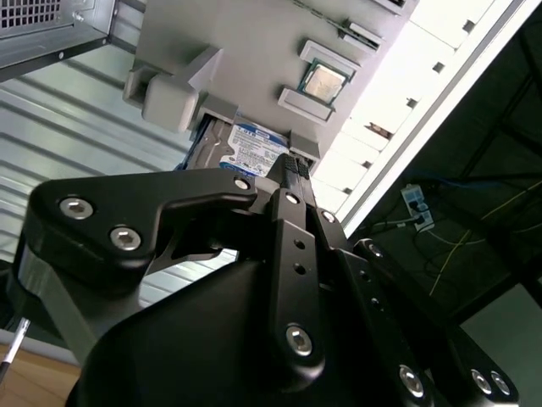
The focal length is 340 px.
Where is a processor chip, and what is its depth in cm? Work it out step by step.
Location: (324, 82)
Edge pixels: (307, 75), (340, 91)
Size in pixels = sqrt((340 - 307)^2 + (91 - 75)^2) = 37 px
Actual size: about 3.5 cm
Distance = focal length * actual size / size in pixels = 340 * 3.5 / 37 = 32.2 cm
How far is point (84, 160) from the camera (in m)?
0.396
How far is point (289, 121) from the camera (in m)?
0.353
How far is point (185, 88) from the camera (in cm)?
20.6
